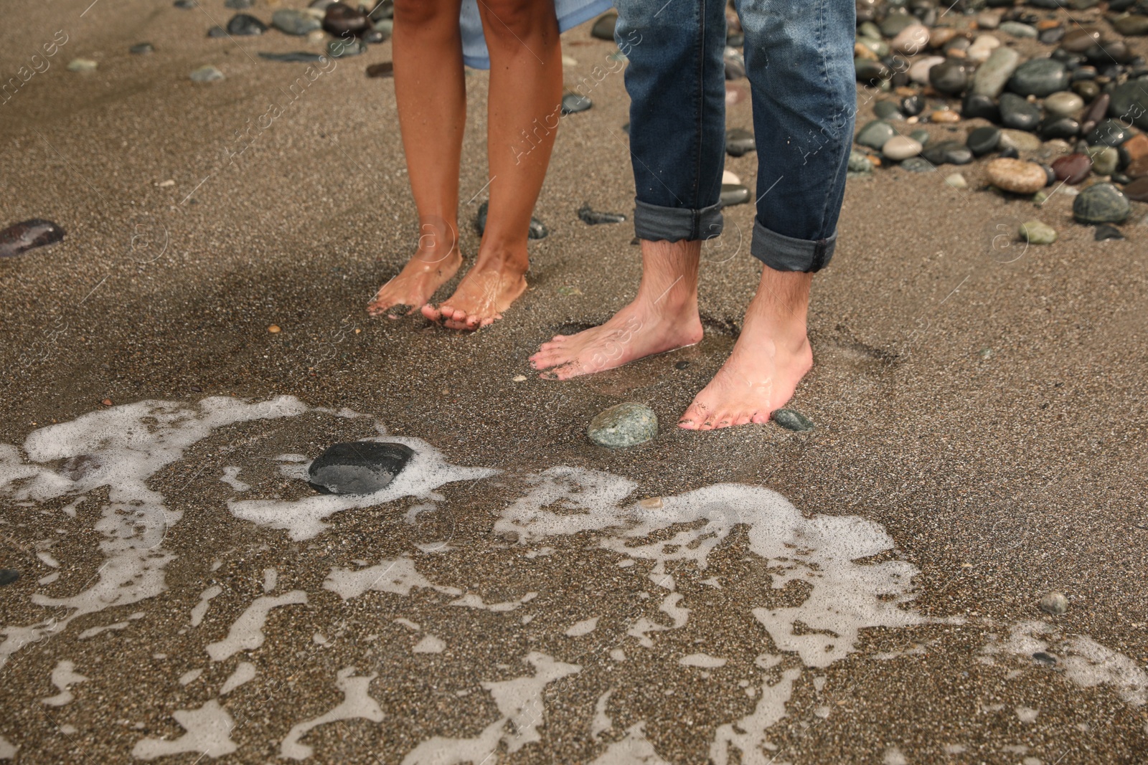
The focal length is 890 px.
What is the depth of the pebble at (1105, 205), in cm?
303.7
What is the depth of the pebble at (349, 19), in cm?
462.5
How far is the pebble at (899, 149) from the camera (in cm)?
358.0
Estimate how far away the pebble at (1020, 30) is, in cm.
438.7
